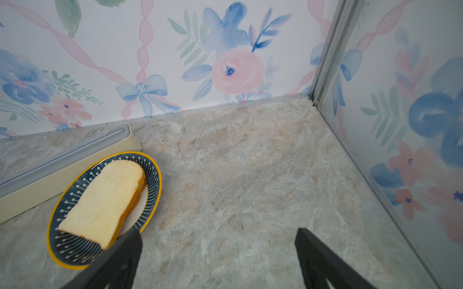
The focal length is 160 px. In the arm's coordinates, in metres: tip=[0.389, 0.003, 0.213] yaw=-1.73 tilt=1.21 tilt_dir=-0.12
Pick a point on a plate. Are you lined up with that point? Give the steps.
Plate: pixel (73, 251)
Spot straight below the gripper: (236, 278)
Offset right in the image ≈ -0.268 m
Offset up in the image ≈ 0.030 m
Image right, in the arm's axes = (cos(yaw), sin(yaw)) = (cos(-1.73), sin(-1.73)) = (-0.159, -0.987)
Image up, in the arm's axes = (-sin(yaw), cos(yaw)) = (0.987, -0.159)
Move = offset right × image right + offset up × image up = -0.268 × (-0.159, -0.987) + 0.030 × (0.987, -0.159) = (0.072, 0.260) m
Goal = tip + move = (0.389, 0.003) + (0.072, 0.260) = (0.461, 0.263) m
Distance to move = √(0.072² + 0.260²) = 0.270 m
Lined up (within 0.02 m)? 0.270 ≥ 0.02, so no
